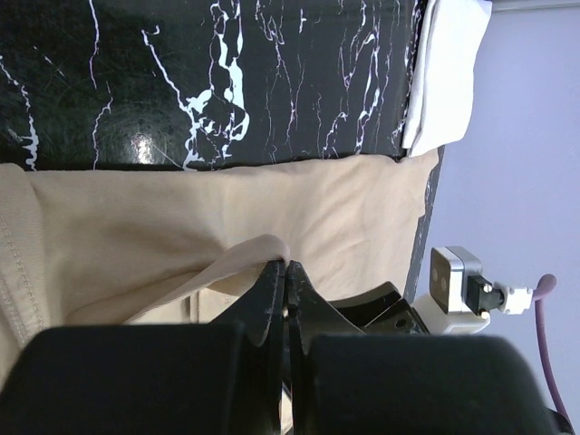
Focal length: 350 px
Could you estimate how far point (91, 238) is from the camera (cm)? Round it. Answer in JSON.
Answer:
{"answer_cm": 17}
Measure point (101, 53) to point (529, 211), straight line. Measure in cm. Round it. Answer in JSON.
Answer:
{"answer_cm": 77}
Find the distance between point (529, 211) and the camera. Measure in cm. Round it. Answer in JSON.
Answer:
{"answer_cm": 69}
Tell me how far into the scene point (364, 394) sits, measured from the camera. Measure in cm. Round it. Answer in JSON.
Answer:
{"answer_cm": 3}
What's the distance from my viewpoint to point (43, 383) (cm)? Round it. Answer in JSON.
Answer:
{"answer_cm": 3}
How far off is point (43, 383) from point (364, 394) (cm)? Round it. Answer in JSON.
Answer:
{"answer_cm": 3}
What distance separates point (449, 292) from the camera (cm)? Round it. Answer in JSON.
Answer:
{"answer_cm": 24}
Say the depth of point (219, 178). Measure in cm. Round it. Answer in JSON.
Answer:
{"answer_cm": 22}
